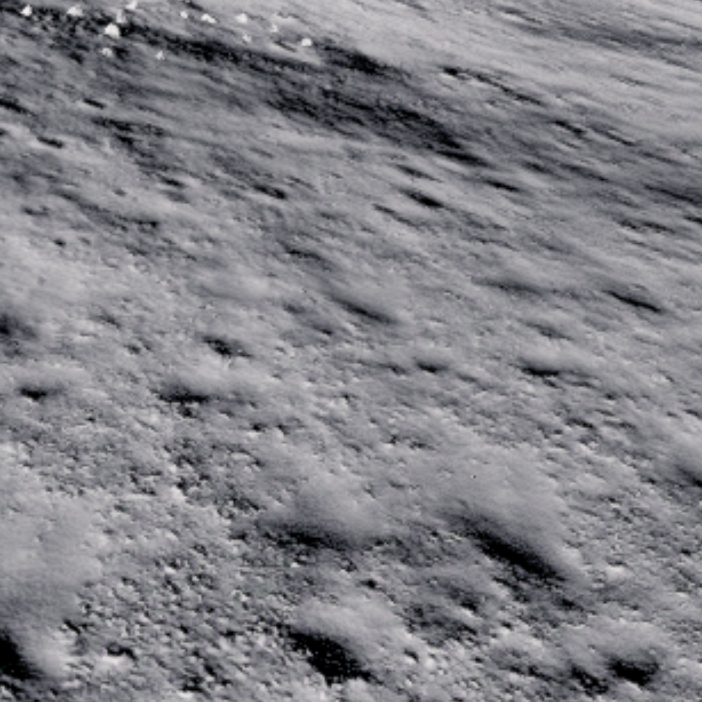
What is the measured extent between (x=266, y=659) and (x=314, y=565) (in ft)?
3.14

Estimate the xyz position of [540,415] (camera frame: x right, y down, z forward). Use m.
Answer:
(2.07, 0.74, 7.89)

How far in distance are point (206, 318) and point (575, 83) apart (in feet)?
56.2

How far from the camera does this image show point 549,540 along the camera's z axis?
245 inches

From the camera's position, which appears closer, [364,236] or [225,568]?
[225,568]

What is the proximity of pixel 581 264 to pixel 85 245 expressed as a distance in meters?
7.13

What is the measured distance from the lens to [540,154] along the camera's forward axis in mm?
15957

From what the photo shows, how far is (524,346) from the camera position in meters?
9.11

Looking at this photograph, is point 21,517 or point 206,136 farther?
point 206,136

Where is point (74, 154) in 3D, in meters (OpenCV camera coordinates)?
(-4.33, -2.96, 12.34)

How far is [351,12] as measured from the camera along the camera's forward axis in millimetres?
25896

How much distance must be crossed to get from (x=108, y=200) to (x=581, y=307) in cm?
686

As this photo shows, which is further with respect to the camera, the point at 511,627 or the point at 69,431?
the point at 69,431

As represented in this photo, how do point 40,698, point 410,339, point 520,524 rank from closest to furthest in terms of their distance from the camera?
point 40,698, point 520,524, point 410,339

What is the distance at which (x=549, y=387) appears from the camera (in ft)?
27.5

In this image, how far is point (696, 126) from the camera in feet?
65.0

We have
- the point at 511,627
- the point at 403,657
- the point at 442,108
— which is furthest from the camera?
the point at 442,108

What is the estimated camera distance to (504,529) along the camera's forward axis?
628 cm

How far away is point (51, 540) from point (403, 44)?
20.6 meters

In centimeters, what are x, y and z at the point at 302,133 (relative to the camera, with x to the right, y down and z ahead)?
(-89, -398, 1486)

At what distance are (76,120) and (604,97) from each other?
14183mm

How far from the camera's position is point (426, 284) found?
10179mm

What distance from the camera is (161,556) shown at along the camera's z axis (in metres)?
5.55
